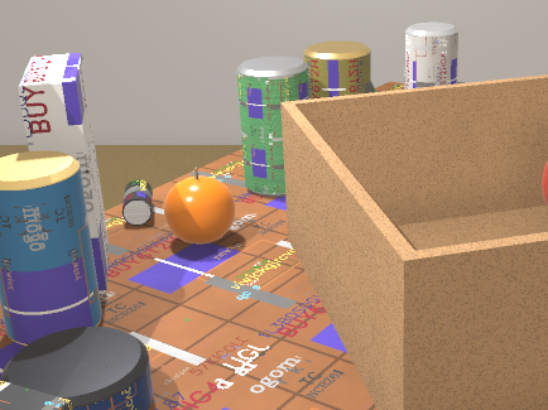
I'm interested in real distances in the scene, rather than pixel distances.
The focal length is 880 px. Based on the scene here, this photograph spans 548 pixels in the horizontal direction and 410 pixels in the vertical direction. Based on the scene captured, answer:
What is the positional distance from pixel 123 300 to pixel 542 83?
1.264 feet

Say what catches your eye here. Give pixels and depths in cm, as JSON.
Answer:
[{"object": "can", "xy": [89, 377], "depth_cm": 50.6}, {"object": "battery", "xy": [138, 202], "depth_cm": 78.4}]

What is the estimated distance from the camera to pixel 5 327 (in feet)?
2.02

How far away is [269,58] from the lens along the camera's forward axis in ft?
2.74

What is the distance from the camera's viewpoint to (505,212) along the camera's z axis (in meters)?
0.77

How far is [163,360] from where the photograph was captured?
584 mm

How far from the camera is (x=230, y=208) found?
73.3 cm

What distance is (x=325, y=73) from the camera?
84.8 cm

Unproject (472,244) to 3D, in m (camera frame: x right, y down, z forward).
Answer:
(0.101, 0.020, 0.443)

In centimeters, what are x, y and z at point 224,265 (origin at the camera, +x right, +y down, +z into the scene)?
(-4.0, 4.9, 70.9)

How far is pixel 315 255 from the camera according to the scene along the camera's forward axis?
0.64 meters

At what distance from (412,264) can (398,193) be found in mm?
316

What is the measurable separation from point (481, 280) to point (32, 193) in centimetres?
28.6

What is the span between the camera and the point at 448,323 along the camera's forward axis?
0.45m

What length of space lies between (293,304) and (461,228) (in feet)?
0.60
